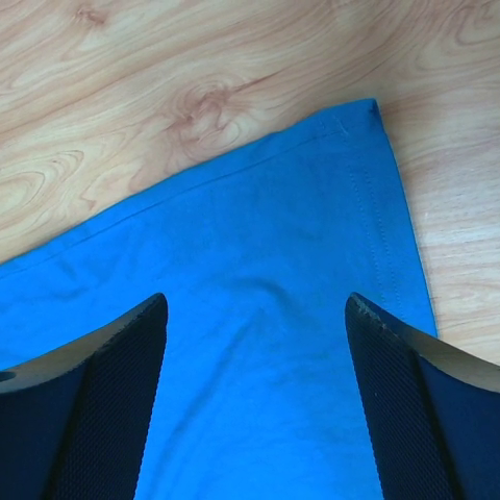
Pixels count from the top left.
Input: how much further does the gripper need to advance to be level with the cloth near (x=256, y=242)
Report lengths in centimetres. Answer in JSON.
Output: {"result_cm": 5.5}
